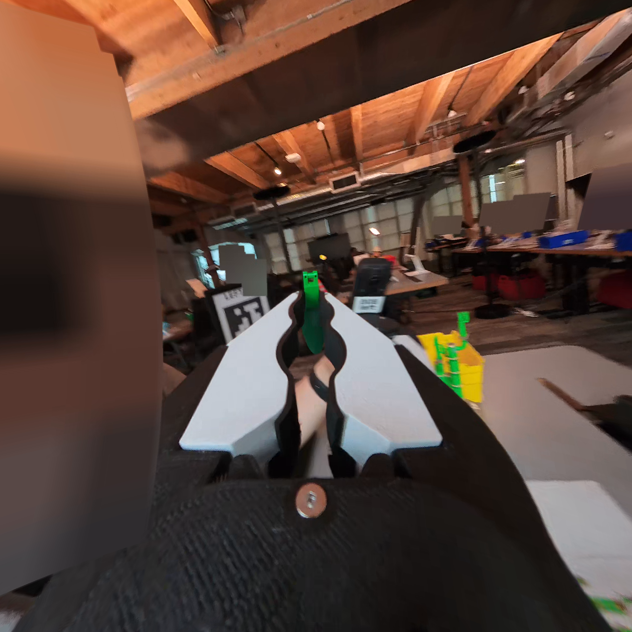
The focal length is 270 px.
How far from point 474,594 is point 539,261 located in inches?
190.98

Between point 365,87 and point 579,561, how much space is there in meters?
3.187

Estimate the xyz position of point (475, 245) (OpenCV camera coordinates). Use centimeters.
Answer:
(263.7, -116.0, 437.5)

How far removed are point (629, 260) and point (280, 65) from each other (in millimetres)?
3191

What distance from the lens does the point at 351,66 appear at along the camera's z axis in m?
2.414

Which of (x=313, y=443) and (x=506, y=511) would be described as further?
(x=313, y=443)

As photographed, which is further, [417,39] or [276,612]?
[417,39]

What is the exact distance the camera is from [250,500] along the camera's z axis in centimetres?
5.0

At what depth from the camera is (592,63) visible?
3.234 m

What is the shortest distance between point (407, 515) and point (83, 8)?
3.791 m

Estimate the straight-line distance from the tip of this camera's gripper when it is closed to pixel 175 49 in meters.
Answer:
3.836

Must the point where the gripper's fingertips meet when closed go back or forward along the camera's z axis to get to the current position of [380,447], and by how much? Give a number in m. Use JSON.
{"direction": "back", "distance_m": 0.089}

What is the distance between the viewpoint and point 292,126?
2650 millimetres

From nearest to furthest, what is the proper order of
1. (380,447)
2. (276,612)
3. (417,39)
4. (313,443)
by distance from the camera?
(276,612) < (380,447) < (313,443) < (417,39)

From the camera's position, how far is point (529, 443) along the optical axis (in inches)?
17.65

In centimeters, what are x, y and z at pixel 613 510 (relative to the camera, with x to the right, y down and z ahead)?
(36.8, 24.0, 32.8)

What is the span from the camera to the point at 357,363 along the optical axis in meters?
0.087

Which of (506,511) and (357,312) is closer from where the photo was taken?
(506,511)

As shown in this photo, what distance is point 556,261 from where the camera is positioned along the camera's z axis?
2.406 meters

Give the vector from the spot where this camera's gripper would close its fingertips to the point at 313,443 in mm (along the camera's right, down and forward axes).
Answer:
(-3, 285, 411)

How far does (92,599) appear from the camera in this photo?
0.039m

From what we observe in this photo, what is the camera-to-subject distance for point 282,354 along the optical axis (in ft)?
0.307

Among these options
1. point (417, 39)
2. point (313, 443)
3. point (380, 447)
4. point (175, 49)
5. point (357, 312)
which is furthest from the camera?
point (175, 49)

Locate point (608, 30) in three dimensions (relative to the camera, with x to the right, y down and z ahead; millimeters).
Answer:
(3125, -3054, 2836)

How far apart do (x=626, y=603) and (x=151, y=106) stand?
13.390 feet

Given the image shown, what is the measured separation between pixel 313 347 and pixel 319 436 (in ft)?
1.651

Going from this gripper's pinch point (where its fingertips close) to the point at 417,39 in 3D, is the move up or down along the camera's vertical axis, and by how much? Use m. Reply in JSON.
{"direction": "up", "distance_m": 2.344}
